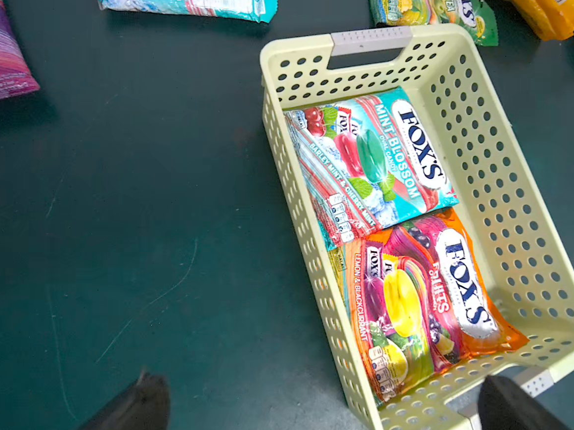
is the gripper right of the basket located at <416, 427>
No.
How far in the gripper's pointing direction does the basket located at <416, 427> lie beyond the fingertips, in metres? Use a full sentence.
Looking down the gripper's axis, the fingertips are behind the basket located at <416, 427> by 0.076 metres.
